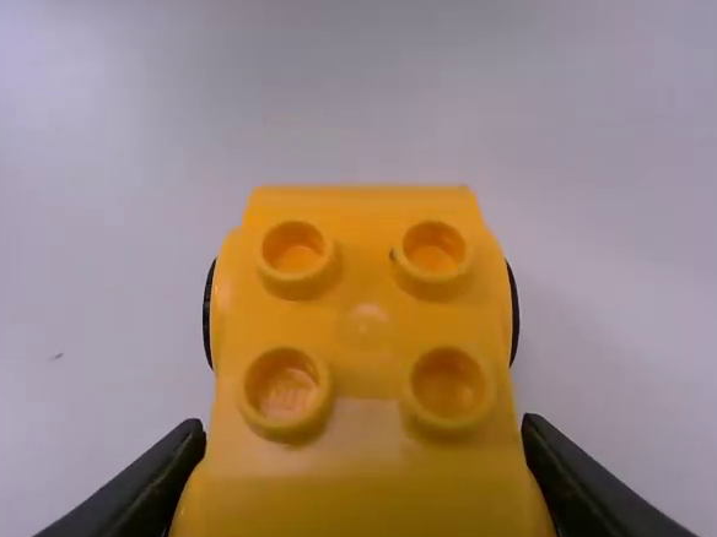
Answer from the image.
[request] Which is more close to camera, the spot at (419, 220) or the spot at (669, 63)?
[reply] the spot at (419, 220)
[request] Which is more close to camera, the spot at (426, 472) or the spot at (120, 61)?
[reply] the spot at (426, 472)
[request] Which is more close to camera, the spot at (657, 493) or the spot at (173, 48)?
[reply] the spot at (657, 493)
